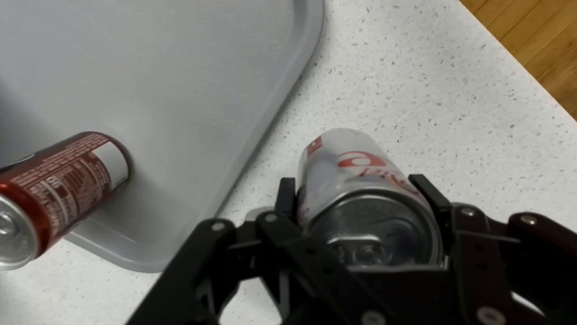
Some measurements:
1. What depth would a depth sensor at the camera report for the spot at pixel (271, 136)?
267 millimetres.
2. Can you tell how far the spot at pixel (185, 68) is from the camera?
250 millimetres.
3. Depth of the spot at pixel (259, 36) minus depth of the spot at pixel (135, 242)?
-74 millimetres.
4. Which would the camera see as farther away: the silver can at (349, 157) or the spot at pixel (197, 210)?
The spot at pixel (197, 210).
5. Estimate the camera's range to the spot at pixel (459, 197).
273 millimetres.
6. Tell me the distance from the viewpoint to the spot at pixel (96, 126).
272 millimetres.
